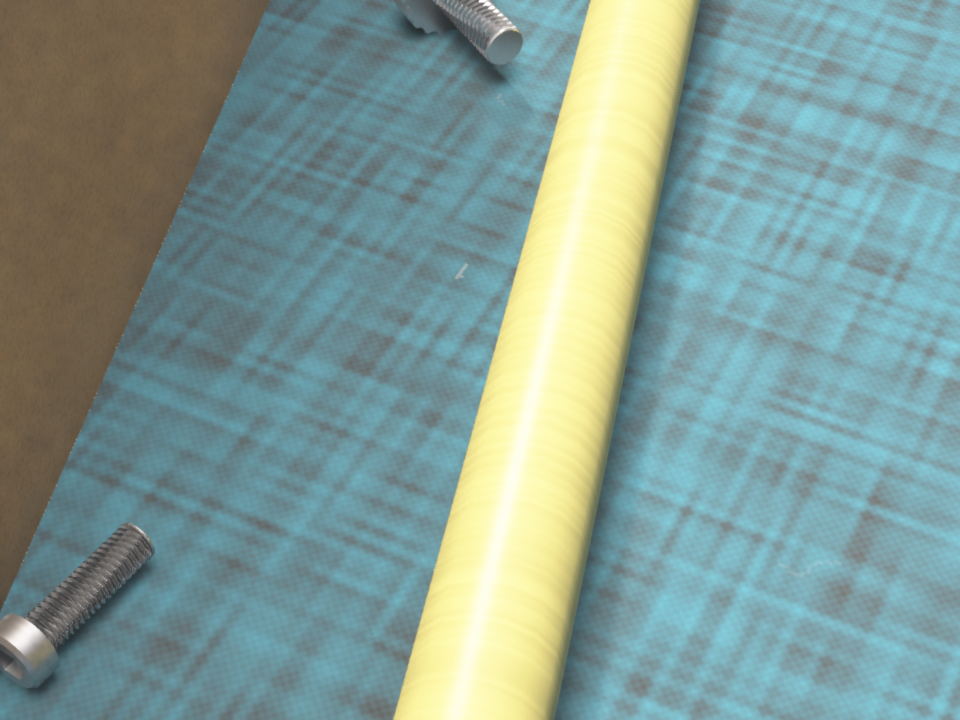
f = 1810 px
- Quick check: how far is the surface at (437, 230) from the surface at (546, 192)?
- around 33 mm
- Quick check: how far is the bolt @ (69, 607) from the surface at (73, 281)?
- around 62 mm
- Quick check: how far is the surface at (765, 693) from the surface at (623, 55)?
- around 147 mm
- Quick check: how far is the surface at (7, 1) from the surface at (908, 646)?
- around 184 mm
